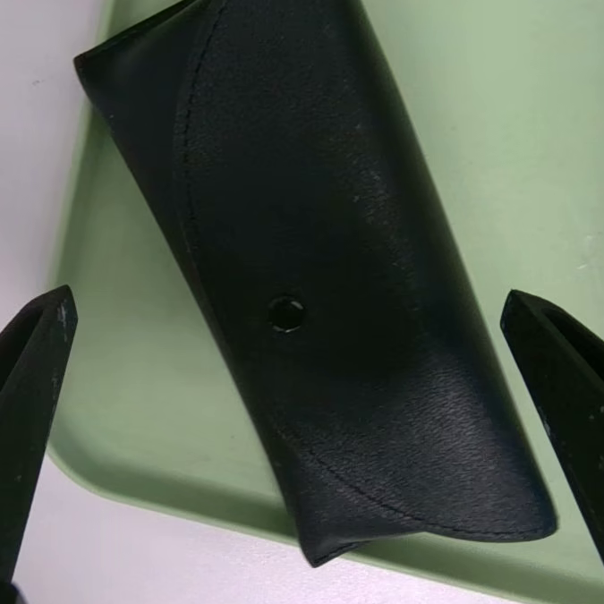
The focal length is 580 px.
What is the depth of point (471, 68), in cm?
16.8
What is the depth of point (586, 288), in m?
0.180
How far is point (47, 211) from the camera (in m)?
0.181
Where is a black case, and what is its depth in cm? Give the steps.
Location: (241, 90)
Endpoints: (216, 336), (448, 229)
Size in the image = sqrt((448 - 216)^2 + (336 - 229)^2) = 255 px
True size: about 6.4 cm
Distance = focal length * true size / size in the image = 580 * 6.4 / 255 = 14.6 cm
